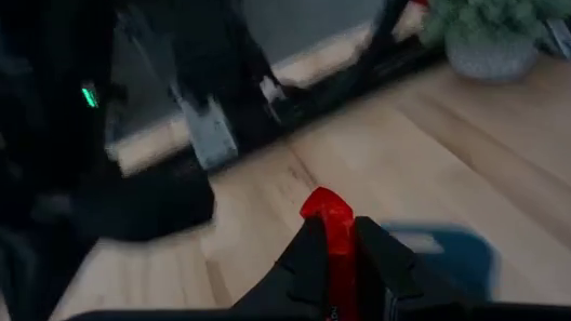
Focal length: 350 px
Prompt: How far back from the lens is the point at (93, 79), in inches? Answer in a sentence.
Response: The point at (93, 79) appears at a camera distance of 7.2 inches.

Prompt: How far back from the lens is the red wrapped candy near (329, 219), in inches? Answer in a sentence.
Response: The red wrapped candy near (329, 219) appears at a camera distance of 3.8 inches.

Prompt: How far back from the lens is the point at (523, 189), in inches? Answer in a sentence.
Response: The point at (523, 189) appears at a camera distance of 11.5 inches.

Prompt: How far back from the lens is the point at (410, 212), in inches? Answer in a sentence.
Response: The point at (410, 212) appears at a camera distance of 12.2 inches.

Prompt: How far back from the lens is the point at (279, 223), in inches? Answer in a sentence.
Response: The point at (279, 223) appears at a camera distance of 13.6 inches.

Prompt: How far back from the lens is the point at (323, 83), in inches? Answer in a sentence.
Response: The point at (323, 83) appears at a camera distance of 17.7 inches.

